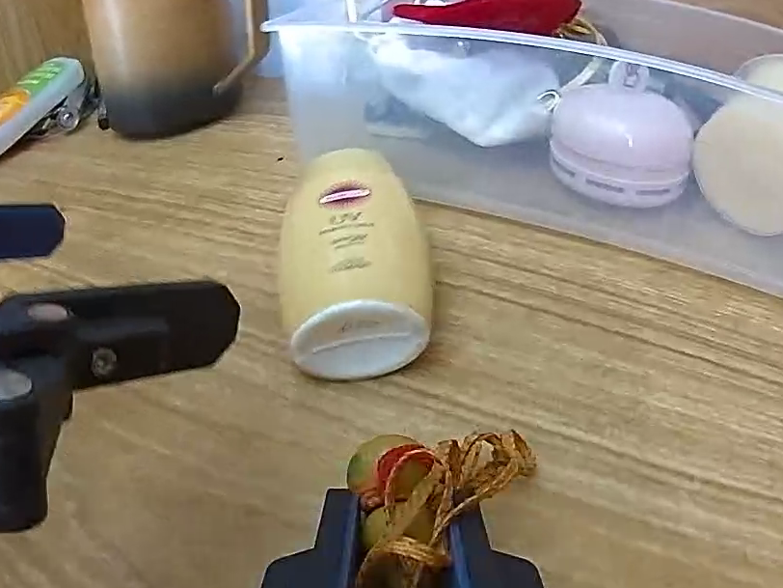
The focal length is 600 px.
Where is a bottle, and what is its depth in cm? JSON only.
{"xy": [357, 291], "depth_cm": 15.3}
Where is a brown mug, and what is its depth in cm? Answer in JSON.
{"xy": [170, 59], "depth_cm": 27.9}
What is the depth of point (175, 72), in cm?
28.5
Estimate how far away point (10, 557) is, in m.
0.125
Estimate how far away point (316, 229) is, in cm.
17.9
